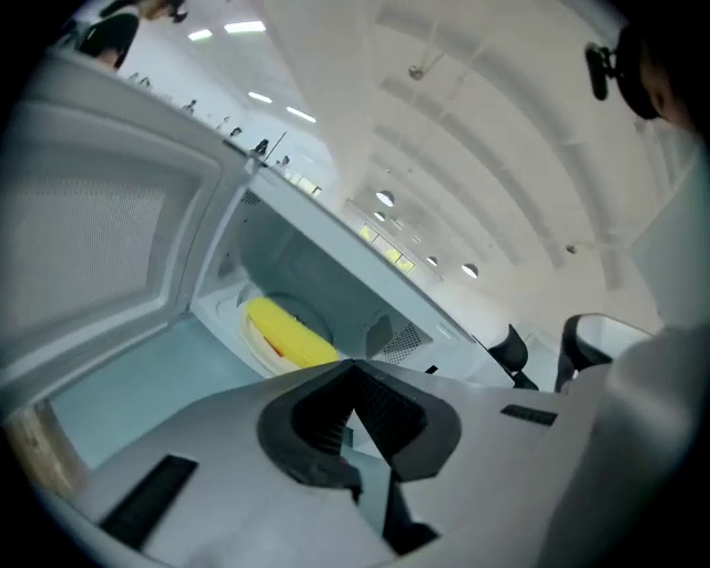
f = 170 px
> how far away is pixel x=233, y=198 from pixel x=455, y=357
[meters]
About 0.322 m
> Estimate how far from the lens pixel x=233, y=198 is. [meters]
About 0.154 m
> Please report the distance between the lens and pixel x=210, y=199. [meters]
About 0.130 m
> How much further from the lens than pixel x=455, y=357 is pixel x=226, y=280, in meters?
About 0.072 m
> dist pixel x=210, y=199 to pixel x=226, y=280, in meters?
About 0.161 m
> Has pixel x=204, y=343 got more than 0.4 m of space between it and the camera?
No
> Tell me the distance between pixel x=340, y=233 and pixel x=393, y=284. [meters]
About 0.075 m
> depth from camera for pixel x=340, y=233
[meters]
About 0.161 m
